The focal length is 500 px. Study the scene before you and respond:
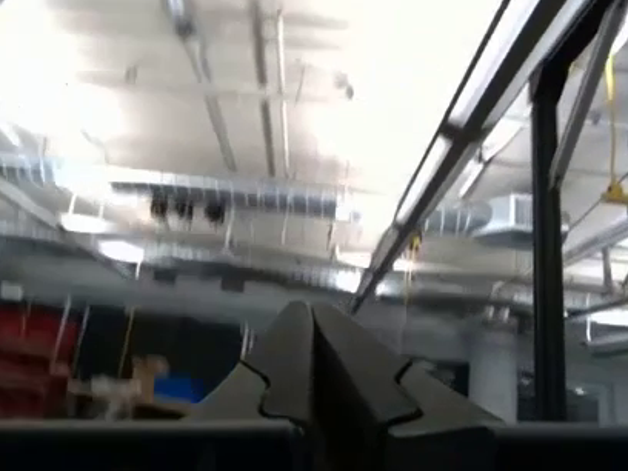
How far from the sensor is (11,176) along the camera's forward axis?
14.397 feet

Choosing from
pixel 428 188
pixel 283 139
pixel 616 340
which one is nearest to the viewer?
pixel 428 188

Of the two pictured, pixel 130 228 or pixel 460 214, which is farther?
pixel 130 228

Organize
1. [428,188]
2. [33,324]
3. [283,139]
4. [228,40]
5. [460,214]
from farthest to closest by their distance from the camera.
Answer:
[33,324] → [460,214] → [283,139] → [228,40] → [428,188]

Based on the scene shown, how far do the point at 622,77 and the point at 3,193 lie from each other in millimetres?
4723

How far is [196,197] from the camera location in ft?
15.303

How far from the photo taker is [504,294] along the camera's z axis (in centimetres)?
534.7

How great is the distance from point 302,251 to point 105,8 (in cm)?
309.8

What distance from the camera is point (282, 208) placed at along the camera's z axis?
4656mm

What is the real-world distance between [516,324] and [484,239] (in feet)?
3.818

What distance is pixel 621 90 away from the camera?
2.768m

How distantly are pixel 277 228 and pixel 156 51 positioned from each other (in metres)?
2.305

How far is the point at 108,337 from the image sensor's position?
495.2 cm

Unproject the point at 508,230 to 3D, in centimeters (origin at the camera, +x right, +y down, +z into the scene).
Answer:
(166.7, -4.5, 445.9)

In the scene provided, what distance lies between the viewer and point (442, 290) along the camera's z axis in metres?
5.375

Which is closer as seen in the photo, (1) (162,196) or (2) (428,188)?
(2) (428,188)

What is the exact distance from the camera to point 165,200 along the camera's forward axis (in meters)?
4.859

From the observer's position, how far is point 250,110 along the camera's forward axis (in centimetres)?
367.4

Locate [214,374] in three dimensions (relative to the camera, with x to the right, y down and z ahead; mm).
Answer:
(-1008, 1408, 4949)

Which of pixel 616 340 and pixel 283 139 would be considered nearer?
pixel 283 139

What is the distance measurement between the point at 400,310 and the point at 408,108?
2492mm

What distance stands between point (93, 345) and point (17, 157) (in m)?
1.983

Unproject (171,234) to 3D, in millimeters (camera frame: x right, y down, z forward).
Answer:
(-1552, -9, 5308)
